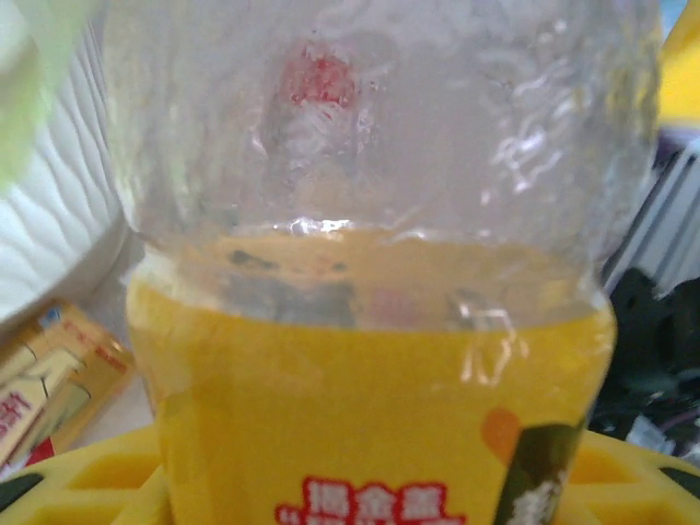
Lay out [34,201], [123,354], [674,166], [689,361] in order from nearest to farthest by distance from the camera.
[34,201] → [123,354] → [689,361] → [674,166]

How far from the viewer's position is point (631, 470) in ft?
0.203

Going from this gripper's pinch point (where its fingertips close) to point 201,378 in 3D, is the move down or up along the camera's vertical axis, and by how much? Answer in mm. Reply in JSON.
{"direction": "up", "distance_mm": 25}

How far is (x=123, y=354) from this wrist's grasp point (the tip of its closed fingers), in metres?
0.198

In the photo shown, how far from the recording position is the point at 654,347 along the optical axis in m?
0.340

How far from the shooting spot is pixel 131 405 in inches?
11.19

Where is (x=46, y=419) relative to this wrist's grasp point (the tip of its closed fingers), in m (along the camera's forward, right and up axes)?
(0.125, -0.153, -0.045)

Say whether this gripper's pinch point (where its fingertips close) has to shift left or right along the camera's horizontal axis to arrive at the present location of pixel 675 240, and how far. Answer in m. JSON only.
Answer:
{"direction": "right", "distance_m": 0.370}

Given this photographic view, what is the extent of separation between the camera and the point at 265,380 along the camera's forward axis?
0.113 ft

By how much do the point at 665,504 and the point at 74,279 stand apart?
0.945ft

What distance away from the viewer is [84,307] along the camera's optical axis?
11.20 inches

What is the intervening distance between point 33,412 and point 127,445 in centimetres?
19.3

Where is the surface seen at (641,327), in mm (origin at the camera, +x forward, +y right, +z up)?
(362, 253, -54)

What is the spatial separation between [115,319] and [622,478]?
309 millimetres

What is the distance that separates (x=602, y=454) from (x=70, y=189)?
228 mm

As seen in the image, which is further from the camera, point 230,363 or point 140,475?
point 140,475

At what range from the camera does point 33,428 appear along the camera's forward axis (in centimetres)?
21.4

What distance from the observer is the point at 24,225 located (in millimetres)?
186

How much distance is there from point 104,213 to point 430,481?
0.266 meters

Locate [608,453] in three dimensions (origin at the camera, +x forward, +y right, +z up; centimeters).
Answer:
(6.7, 4.2, -3.0)

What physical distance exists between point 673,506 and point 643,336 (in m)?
0.367

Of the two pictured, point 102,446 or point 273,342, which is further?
point 102,446

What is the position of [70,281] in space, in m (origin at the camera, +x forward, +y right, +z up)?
(0.254, -0.163, -0.011)

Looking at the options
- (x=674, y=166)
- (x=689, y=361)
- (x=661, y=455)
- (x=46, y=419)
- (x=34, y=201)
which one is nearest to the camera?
(x=661, y=455)

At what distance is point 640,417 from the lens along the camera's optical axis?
0.395 meters

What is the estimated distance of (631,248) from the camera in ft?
1.489

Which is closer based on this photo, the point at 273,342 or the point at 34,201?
the point at 273,342
